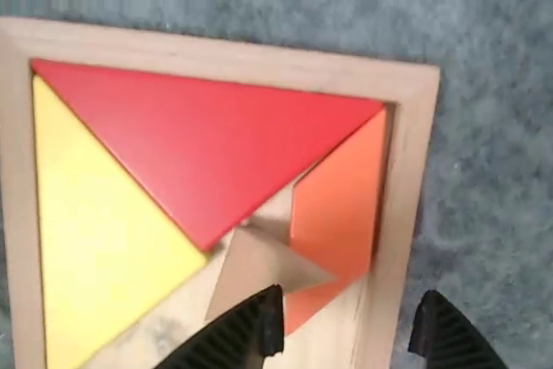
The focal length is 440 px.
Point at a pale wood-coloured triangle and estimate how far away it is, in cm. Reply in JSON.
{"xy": [255, 271], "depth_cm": 14.4}
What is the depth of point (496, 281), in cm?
15.6
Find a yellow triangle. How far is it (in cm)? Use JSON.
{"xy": [96, 223], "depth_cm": 13.9}
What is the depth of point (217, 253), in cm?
14.7
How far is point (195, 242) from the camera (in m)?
0.14
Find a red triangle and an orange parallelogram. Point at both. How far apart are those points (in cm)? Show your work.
Red triangle: pixel (212, 134), depth ≈ 13.3 cm
Orange parallelogram: pixel (338, 217), depth ≈ 14.1 cm
Offset in the image plane ≈ 4.6 cm
Depth offset = 14.1 − 13.3 = 0.8 cm
Total distance = √(offset in the image plane² + depth offset²) = √(4.6² + 0.8²) = 4.7 cm
